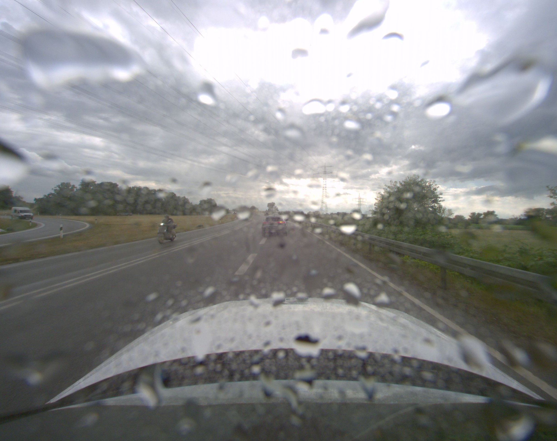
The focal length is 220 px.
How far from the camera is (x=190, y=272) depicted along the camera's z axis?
631cm

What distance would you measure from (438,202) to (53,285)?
18430 mm

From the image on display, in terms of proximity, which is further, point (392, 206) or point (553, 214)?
point (392, 206)

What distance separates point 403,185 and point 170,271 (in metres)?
16.1

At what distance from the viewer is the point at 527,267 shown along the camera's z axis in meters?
5.59

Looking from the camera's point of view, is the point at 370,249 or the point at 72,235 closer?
the point at 370,249

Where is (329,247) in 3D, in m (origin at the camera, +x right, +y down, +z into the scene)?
(2.35, 1.21, 9.98)

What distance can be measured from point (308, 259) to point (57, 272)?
24.4 ft

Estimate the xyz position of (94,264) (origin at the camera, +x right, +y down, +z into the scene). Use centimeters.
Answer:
(-621, 145, 782)

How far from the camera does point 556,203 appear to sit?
5.95 meters

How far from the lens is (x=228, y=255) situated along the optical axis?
8.92 meters

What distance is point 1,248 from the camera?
12.5 meters

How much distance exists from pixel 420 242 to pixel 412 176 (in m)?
8.12

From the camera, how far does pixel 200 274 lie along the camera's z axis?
6042mm

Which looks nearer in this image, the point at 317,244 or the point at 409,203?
the point at 317,244

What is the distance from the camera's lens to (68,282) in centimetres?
571

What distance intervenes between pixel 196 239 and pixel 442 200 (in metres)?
16.5

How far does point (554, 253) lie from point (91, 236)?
27.7m

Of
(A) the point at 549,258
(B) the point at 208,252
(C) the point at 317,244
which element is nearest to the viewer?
(A) the point at 549,258

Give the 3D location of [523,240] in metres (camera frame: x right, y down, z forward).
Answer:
(7.56, 0.61, 6.50)

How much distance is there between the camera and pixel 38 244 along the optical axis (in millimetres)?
14658

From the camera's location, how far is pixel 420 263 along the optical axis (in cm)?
645

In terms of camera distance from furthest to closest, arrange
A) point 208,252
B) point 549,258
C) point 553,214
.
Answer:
point 208,252, point 553,214, point 549,258
